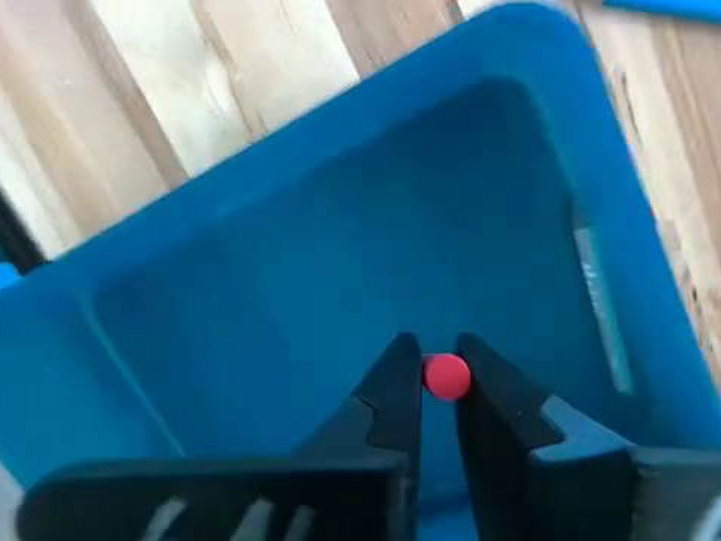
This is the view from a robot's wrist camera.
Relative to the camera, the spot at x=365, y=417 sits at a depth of 2.7 in.
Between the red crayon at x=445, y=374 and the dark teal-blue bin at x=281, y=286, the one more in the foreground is the red crayon.
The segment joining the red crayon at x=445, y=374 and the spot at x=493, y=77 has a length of 5.2 in.
